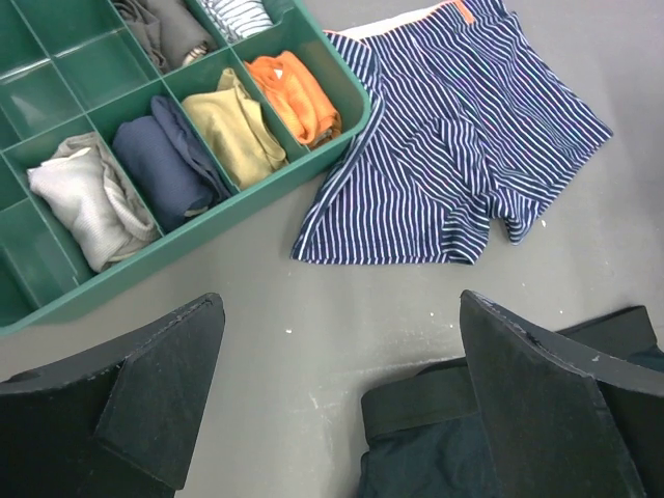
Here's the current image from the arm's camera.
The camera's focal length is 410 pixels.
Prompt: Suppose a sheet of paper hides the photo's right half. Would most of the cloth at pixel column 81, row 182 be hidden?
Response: no

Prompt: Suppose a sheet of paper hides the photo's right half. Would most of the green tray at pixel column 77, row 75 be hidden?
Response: no

